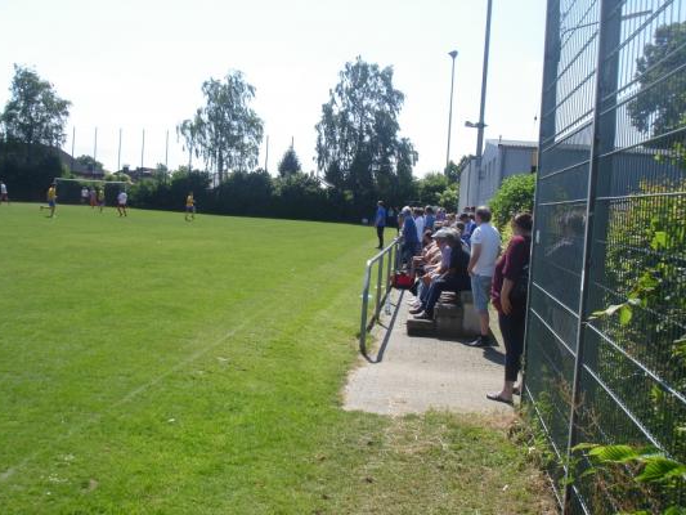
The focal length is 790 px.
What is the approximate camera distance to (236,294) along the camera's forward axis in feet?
43.5

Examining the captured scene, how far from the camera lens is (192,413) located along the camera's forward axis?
19.9 feet

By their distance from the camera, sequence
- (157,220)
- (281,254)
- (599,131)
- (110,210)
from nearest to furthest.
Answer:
(599,131) < (281,254) < (157,220) < (110,210)

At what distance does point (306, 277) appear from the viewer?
17131 millimetres

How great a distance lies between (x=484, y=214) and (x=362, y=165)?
203 ft

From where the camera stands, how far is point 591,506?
3780 mm

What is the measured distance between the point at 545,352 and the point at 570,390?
108 centimetres

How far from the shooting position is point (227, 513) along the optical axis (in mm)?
4285

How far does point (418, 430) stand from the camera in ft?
19.8

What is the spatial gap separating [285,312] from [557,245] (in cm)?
707

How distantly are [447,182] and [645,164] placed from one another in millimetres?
66083

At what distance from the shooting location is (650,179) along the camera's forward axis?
3101 millimetres

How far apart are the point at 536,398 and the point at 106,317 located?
622 centimetres

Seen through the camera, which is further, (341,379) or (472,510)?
(341,379)

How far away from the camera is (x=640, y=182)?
3257 mm

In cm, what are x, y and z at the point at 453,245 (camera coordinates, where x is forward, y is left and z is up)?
(1101, -154, 17)

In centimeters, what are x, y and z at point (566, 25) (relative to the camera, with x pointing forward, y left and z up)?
(556, -157, 163)

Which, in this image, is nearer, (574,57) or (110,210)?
(574,57)

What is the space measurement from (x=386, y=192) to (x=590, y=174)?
65.5 metres

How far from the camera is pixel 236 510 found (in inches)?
170

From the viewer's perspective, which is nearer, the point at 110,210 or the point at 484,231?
the point at 484,231

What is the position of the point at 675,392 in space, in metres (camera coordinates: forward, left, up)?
(2.67, -1.11, -0.45)

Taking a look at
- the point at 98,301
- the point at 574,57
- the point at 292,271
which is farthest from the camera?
the point at 292,271
